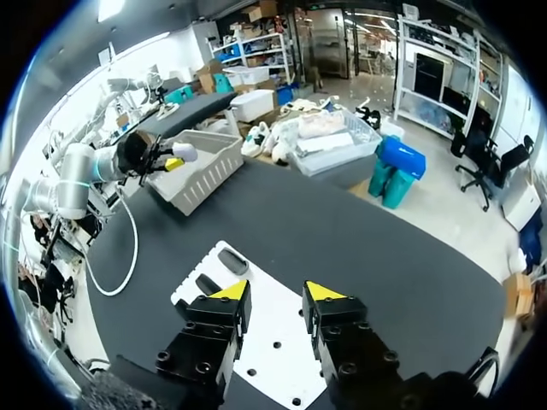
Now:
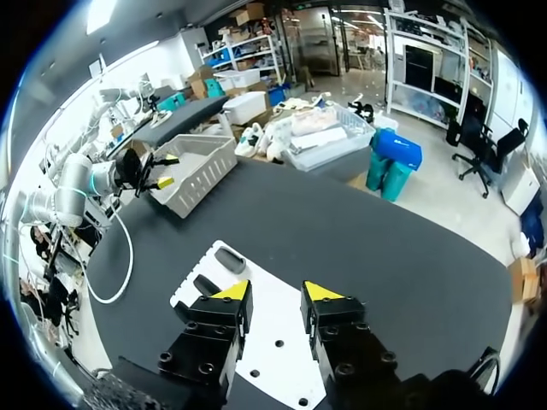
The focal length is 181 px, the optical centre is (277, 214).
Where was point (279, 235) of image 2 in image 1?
[282, 239]
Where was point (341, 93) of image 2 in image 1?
[349, 96]
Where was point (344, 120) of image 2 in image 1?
[351, 126]
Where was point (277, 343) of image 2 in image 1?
[275, 345]
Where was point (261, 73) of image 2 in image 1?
[271, 70]
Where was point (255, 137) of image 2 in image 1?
[262, 137]
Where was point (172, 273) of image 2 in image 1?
[173, 271]
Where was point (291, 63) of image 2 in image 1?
[301, 63]
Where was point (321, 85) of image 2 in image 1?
[330, 87]
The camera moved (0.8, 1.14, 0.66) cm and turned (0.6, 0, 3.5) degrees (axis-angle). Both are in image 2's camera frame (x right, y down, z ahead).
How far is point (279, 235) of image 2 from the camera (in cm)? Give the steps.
Same point in image 1: (282, 239)
Lens distortion: small
Without the rotation = (282, 239) rotated by (-0.6, 0, -3.5) degrees = (284, 241)
Parallax in y = 241 - 235 = 6 px, too small to triangulate
Estimated depth ≈ 31.8 cm
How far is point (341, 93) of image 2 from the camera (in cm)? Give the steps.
Same point in image 1: (349, 96)
Lens distortion: too large to triangulate
Estimated depth ≈ 280.0 cm
